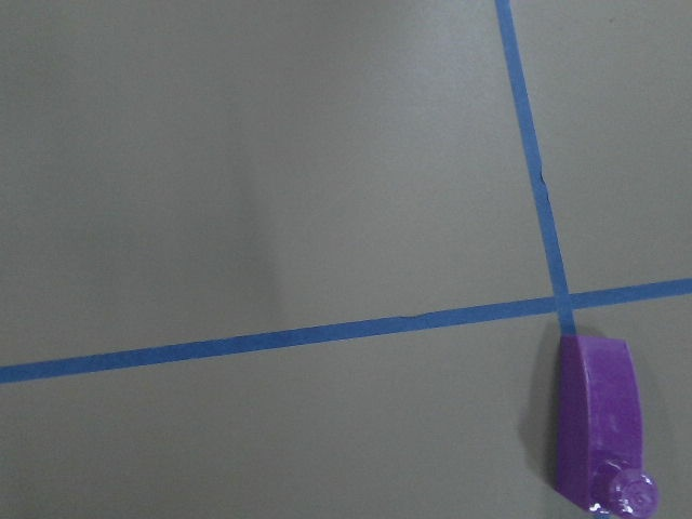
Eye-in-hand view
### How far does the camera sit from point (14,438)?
approximately 0.297m

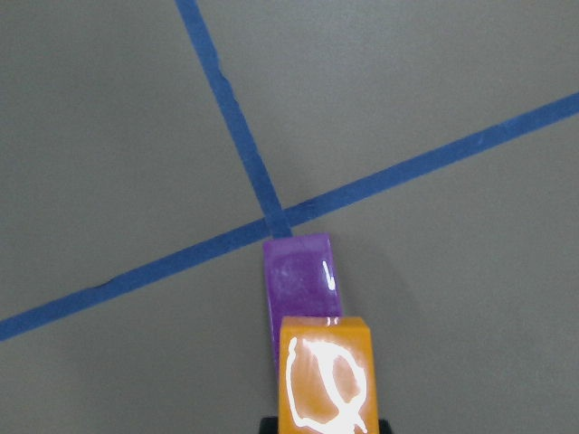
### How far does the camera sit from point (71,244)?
approximately 0.217m

